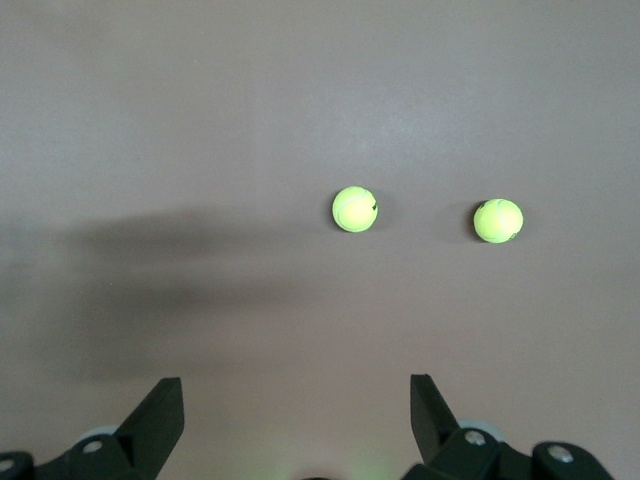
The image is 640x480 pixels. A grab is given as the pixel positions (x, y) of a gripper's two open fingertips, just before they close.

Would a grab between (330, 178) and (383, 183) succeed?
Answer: No

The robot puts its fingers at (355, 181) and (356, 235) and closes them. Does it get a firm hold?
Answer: Yes

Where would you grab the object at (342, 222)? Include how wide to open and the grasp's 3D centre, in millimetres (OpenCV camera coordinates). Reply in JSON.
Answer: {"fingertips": [[332, 227], [376, 189]], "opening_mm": 87, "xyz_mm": [48, -49, 580]}

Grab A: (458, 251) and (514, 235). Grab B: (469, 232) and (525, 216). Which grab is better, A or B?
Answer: B

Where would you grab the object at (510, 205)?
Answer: [[486, 247], [504, 193]]

